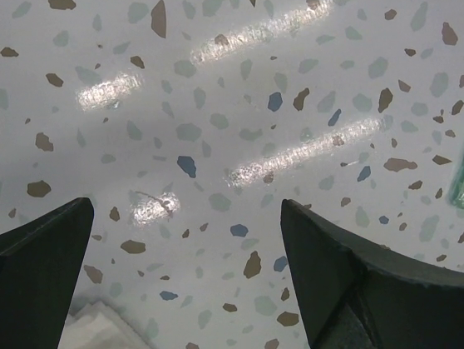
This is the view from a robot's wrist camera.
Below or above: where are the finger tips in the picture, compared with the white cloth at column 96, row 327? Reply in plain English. In the picture, the finger tips are above the white cloth at column 96, row 327.
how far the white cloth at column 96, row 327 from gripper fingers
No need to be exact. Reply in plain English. Distance from the claw tips to the white cloth at column 96, row 327 is estimated at 7 in.
